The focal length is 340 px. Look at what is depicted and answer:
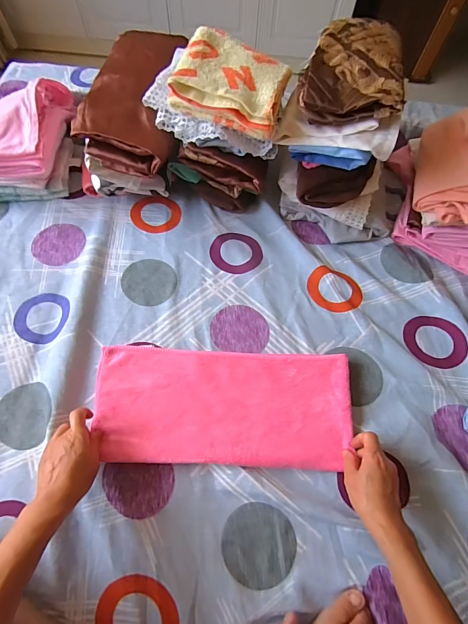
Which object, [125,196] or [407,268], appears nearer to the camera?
[407,268]

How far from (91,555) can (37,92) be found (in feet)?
2.42

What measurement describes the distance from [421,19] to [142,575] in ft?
6.03

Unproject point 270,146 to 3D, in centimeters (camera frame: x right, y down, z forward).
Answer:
(5.6, -25.4, 52.5)

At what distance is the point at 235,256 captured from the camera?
61.6 centimetres

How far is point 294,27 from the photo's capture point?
1272mm

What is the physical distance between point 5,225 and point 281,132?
1.706ft

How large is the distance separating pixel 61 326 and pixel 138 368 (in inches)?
5.90

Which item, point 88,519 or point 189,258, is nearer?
point 88,519

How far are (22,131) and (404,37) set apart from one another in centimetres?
148.9

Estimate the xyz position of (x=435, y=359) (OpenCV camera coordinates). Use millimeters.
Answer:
(326, 76, 552)

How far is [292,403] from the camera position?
50.3 centimetres

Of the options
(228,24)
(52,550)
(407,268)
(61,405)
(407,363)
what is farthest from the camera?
(228,24)

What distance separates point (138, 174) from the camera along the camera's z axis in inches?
21.81

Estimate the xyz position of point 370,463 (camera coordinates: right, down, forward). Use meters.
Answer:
(0.168, 0.186, 0.418)

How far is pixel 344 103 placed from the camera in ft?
1.55

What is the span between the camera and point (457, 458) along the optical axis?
48.4cm

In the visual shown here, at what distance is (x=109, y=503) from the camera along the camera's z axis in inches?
17.63

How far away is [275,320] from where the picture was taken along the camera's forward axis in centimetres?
56.7

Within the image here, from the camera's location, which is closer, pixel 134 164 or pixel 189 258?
pixel 134 164

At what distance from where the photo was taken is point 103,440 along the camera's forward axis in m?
0.46

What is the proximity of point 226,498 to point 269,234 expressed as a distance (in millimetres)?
438

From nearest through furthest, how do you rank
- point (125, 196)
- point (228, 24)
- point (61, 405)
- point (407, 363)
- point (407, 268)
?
point (61, 405) → point (407, 363) → point (407, 268) → point (125, 196) → point (228, 24)
